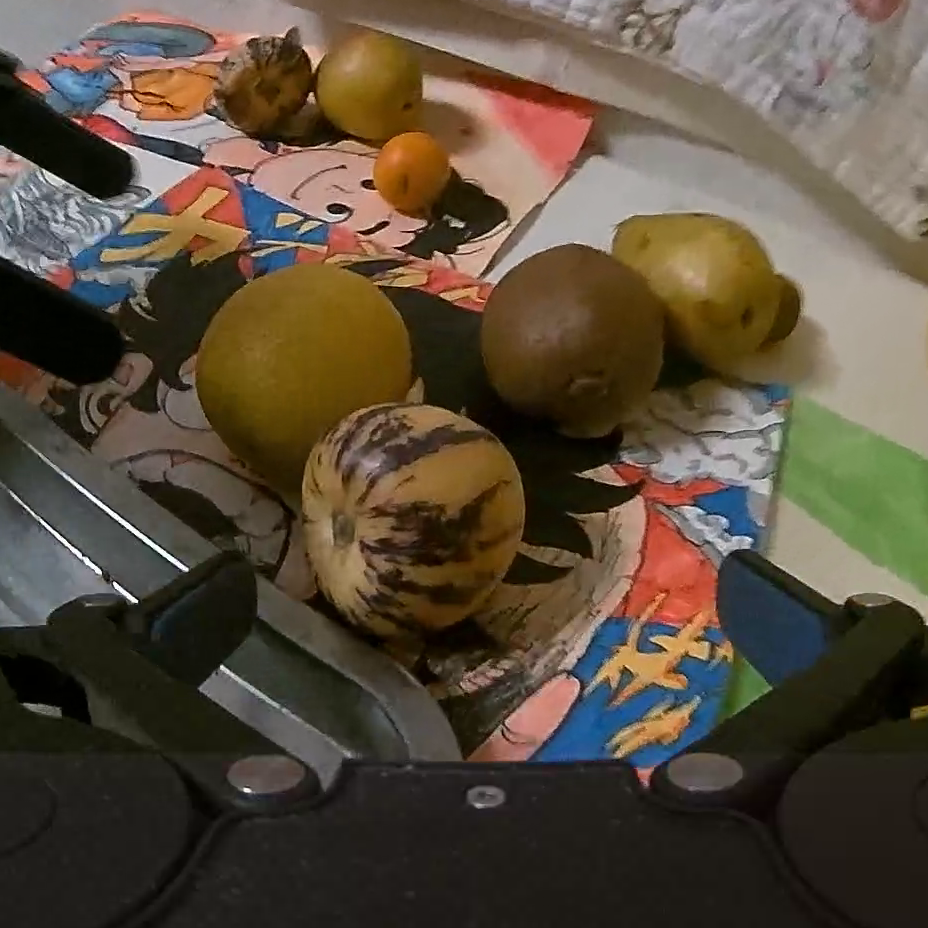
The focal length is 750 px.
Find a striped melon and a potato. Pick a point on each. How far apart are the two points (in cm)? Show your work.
Striped melon: at (414, 518), depth ≈ 14.8 cm
Potato: at (705, 287), depth ≈ 23.4 cm
Offset across the image ≈ 10.3 cm
Depth offset = 23.4 − 14.8 = 8.6 cm
Straight-line distance = √(offset across the image² + depth offset²) = √(10.3² + 8.6²) = 13.4 cm
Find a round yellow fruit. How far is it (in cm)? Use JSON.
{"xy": [304, 365], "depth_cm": 17.7}
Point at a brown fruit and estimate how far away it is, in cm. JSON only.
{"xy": [570, 341], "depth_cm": 20.8}
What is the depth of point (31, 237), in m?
0.269
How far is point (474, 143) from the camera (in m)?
0.378
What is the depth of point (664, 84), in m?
0.345
